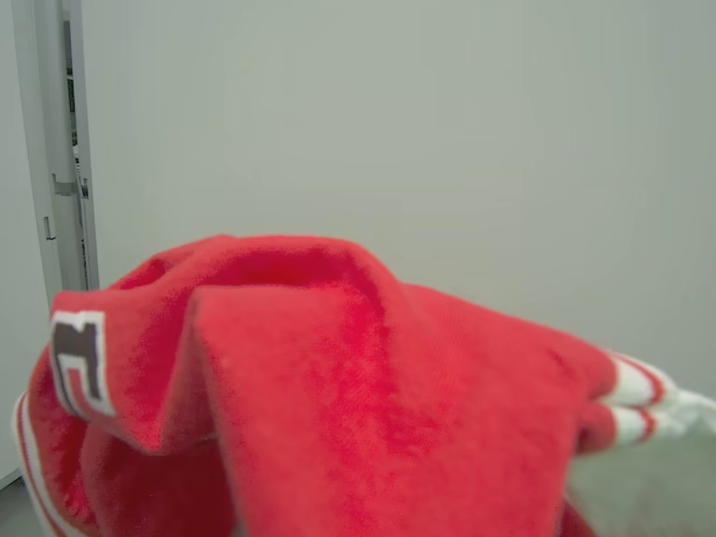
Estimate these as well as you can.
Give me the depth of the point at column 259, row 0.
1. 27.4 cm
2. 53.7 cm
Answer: 2.
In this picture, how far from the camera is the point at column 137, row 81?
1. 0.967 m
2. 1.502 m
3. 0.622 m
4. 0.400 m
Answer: 3.
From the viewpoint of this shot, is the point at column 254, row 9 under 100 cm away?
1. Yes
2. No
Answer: 1.
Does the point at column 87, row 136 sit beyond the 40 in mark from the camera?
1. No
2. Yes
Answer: 1.
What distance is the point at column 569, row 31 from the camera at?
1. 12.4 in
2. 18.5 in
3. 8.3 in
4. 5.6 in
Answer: 2.
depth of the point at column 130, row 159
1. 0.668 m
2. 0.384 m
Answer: 1.
